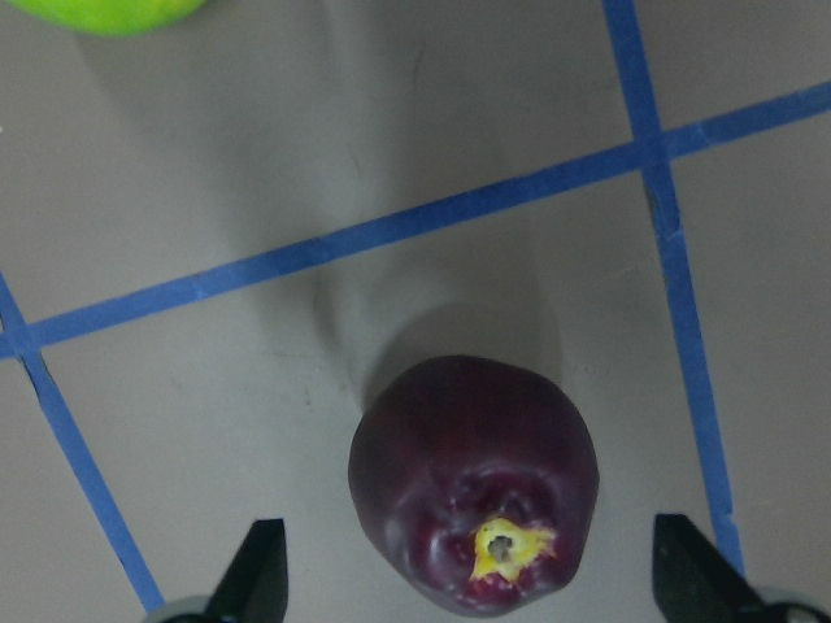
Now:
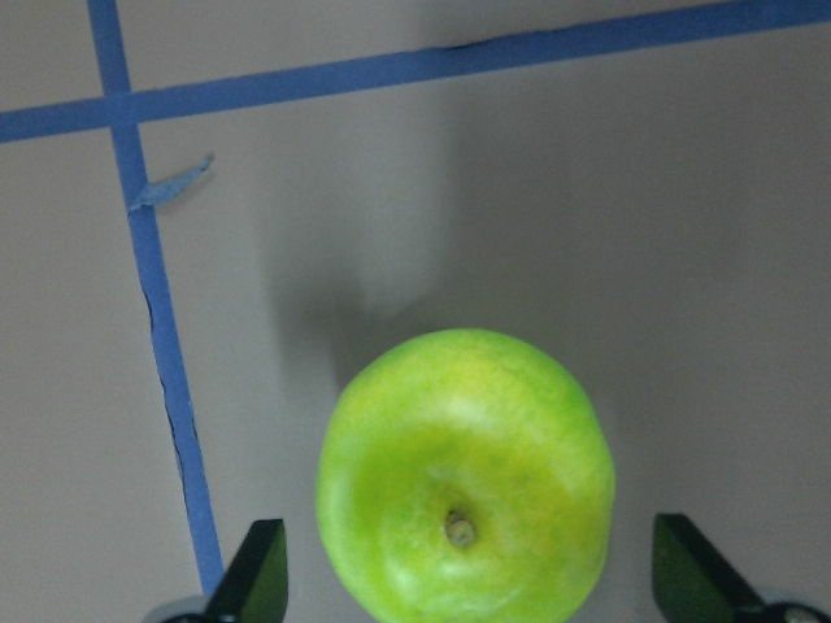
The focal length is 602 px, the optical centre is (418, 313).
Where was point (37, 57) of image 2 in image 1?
out of view
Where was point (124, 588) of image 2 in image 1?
out of view
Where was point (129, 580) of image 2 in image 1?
out of view
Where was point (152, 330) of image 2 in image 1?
out of view
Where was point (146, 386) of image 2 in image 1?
out of view
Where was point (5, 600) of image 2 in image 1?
out of view
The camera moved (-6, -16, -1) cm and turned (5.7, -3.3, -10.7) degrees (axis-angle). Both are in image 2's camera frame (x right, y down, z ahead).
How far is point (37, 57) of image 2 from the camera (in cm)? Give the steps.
In image 1: out of view, so can't triangulate
Estimated depth ≈ 19.5 cm
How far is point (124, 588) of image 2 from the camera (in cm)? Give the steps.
In image 1: out of view, so can't triangulate
Estimated depth ≈ 22.7 cm
